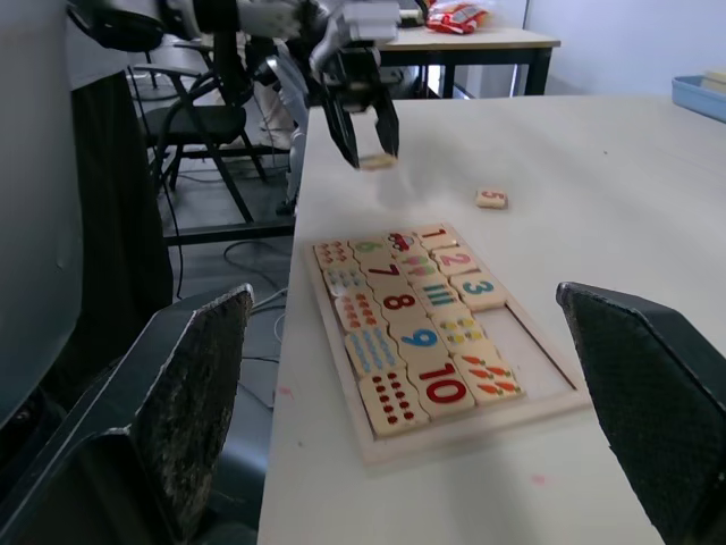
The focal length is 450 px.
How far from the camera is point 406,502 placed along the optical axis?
0.190 m

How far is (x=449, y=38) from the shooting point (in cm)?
125.3

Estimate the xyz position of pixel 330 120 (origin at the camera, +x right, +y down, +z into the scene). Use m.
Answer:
(-0.030, -0.138, 0.402)

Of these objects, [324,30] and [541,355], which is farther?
[324,30]

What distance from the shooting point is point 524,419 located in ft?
0.722

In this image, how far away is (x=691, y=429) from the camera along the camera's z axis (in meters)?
0.062

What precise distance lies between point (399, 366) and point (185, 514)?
0.188 m

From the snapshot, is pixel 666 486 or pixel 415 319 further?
pixel 415 319

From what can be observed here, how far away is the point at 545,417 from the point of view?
0.221 meters

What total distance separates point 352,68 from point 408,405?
279mm

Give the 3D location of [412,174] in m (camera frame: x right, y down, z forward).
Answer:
(0.053, -0.106, 0.481)

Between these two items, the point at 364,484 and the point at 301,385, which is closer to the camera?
the point at 364,484

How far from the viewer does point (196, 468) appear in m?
0.070

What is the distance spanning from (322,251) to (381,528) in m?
0.213

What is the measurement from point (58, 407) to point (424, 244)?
0.304 meters

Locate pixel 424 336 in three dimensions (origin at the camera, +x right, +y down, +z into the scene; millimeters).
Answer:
(37, 40, 266)

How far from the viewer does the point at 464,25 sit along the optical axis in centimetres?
130.4

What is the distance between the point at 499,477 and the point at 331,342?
0.119 meters

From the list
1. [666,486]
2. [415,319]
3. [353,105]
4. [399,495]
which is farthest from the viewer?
[353,105]

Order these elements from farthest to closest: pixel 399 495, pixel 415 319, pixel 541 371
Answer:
1. pixel 415 319
2. pixel 541 371
3. pixel 399 495

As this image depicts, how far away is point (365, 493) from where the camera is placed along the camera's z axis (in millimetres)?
193

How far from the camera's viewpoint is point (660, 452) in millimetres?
69

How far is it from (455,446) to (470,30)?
4.627 ft
